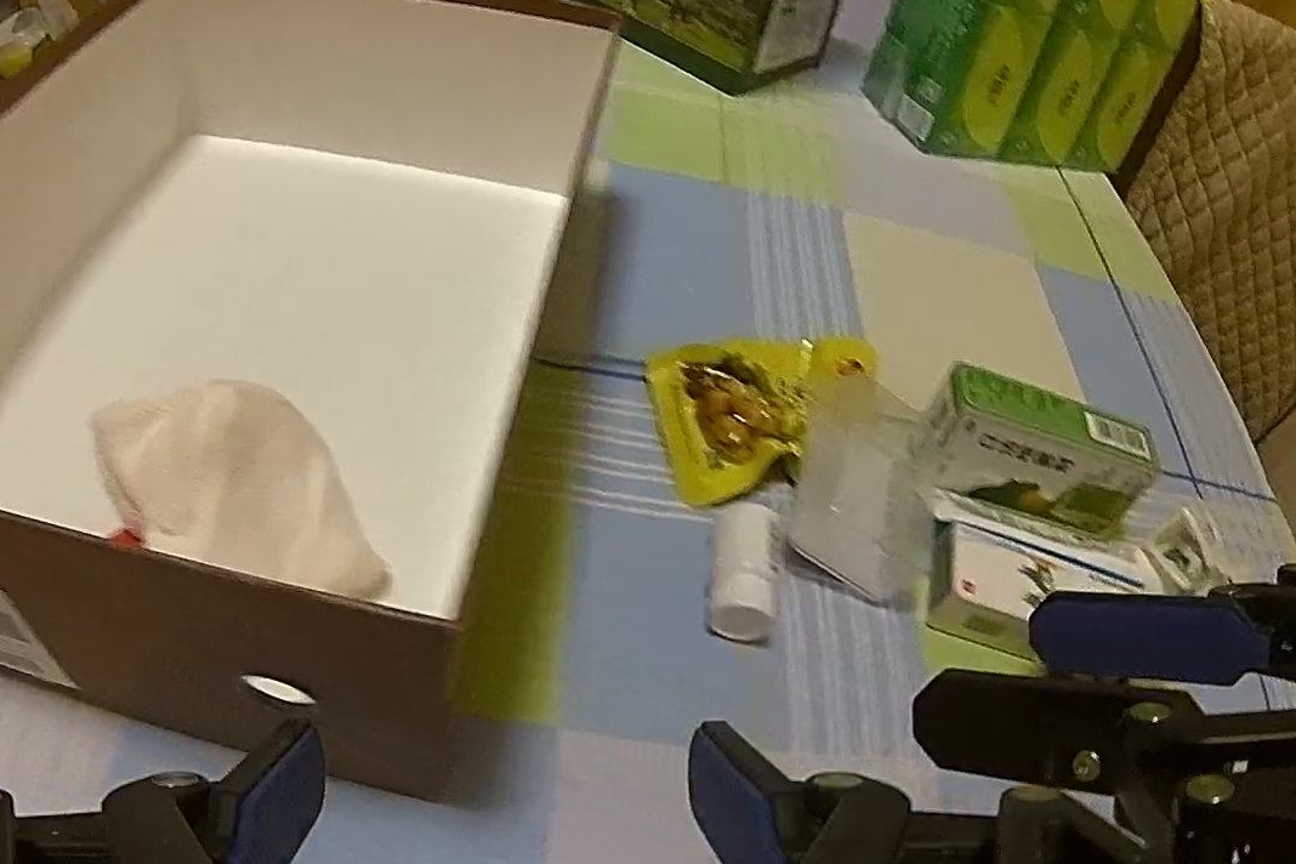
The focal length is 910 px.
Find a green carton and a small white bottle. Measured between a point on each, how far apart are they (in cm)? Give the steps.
Green carton: at (1049, 455), depth ≈ 35.3 cm
Small white bottle: at (745, 577), depth ≈ 32.0 cm
Offset in the image plane ≈ 16.2 cm
Depth offset = 35.3 - 32.0 = 3.3 cm
Straight-line distance = sqrt(offset in the image plane^2 + depth offset^2) = sqrt(16.2^2 + 3.3^2) = 16.5 cm
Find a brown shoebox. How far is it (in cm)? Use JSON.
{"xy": [145, 625], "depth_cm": 21.4}
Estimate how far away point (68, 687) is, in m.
0.273
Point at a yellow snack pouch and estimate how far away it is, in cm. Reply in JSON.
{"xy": [733, 413], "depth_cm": 37.9}
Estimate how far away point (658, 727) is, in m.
0.308
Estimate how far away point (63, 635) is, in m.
0.232
